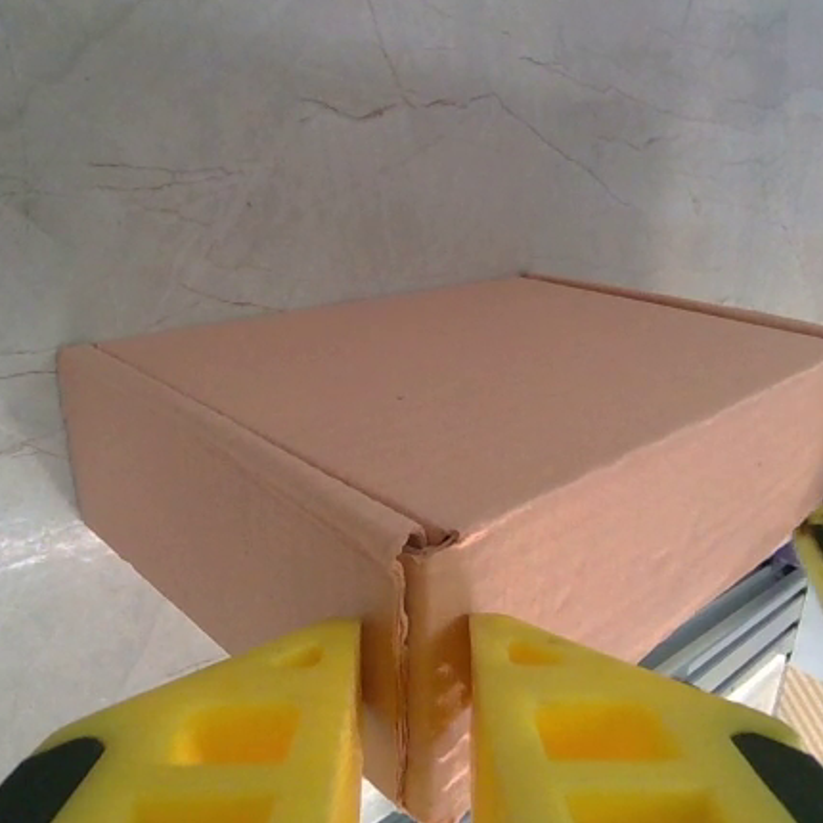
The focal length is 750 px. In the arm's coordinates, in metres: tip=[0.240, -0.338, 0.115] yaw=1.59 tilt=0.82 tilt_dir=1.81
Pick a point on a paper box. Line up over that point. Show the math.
Paper box: pixel (475, 467)
Spot straight below the gripper: (273, 573)
Offset right in the picture ≈ 0.018 m
Offset up in the picture ≈ 0.019 m
Picture right, in the arm's axes = (cos(yaw), sin(yaw)) = (cos(1.59), sin(1.59)) = (-0.019, 1.000)
Picture up, in the arm's axes = (-sin(yaw), cos(yaw)) = (-1.000, -0.019)
Move = offset right × picture right + offset up × picture up = 0.018 × (-0.019, 1.000) + 0.019 × (-1.000, -0.019) = (-0.019, 0.018) m
Target = tip + move = (0.240, -0.338) + (-0.019, 0.018) = (0.221, -0.320) m
Distance to move = √((-0.019)² + 0.018²) = 0.026 m
Lined up already (within 0.02 m)? 0.026 ≥ 0.02, so no
